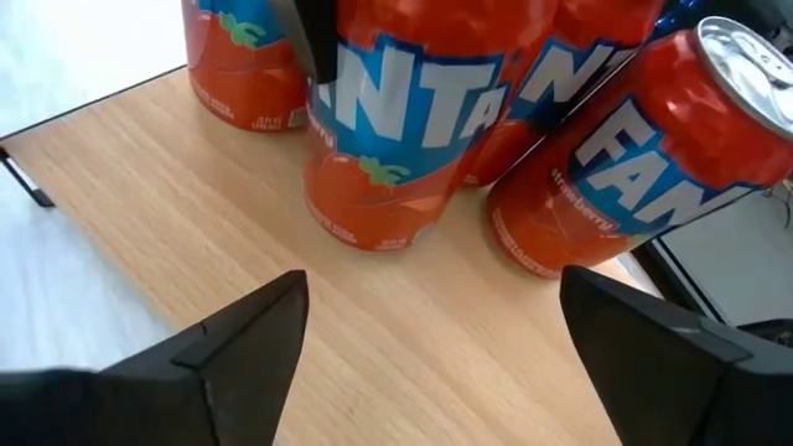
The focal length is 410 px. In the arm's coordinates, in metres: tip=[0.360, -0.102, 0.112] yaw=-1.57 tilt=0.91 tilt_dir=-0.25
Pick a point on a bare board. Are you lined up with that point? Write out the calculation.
Bare board: pixel (186, 212)
Where the gripper would land if lowered straight down: (362, 349)
Error right in the picture ≈ -0.081 m
Error up in the picture ≈ 0.049 m
Picture right, in the arm's axes = (cos(yaw), sin(yaw)) = (cos(-1.57), sin(-1.57)) = (0.001, -1.000)
Picture up, in the arm's axes = (-sin(yaw), cos(yaw)) = (1.000, 0.001)
Move = error right * picture right + error up * picture up = -0.081 * (0.001, -1.000) + 0.049 * (1.000, 0.001) = (0.049, 0.081) m
New position = tip + move = (0.360, -0.102) + (0.049, 0.081) = (0.409, -0.021) m
Length of the move = sqrt(0.049^2 + 0.081^2) = 0.095 m
Lined up (within 0.02 m)? 0.095 >= 0.02, so no
